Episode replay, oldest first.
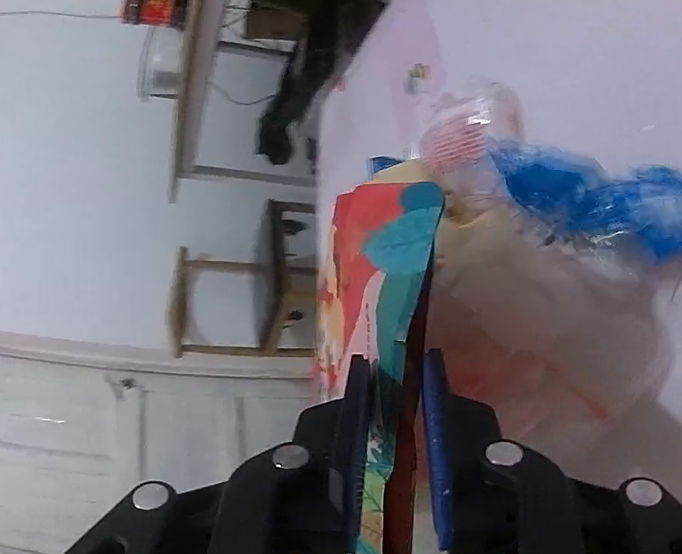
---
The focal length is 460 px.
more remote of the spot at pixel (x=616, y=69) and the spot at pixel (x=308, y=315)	the spot at pixel (x=308, y=315)
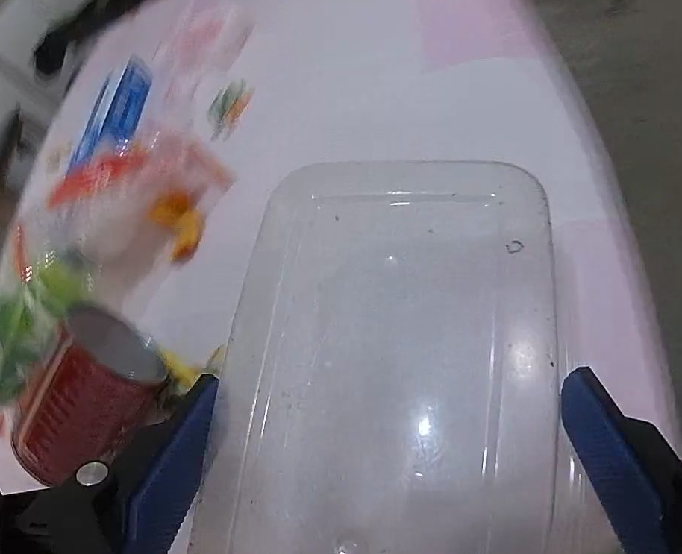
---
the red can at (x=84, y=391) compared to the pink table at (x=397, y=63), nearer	the red can
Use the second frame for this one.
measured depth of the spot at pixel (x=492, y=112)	0.20 m
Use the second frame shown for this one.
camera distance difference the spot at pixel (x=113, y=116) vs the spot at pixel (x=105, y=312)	0.12 m
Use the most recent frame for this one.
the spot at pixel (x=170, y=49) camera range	0.42 m
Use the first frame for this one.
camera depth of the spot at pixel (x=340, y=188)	0.58 m
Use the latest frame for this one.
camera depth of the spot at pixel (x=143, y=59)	0.46 m
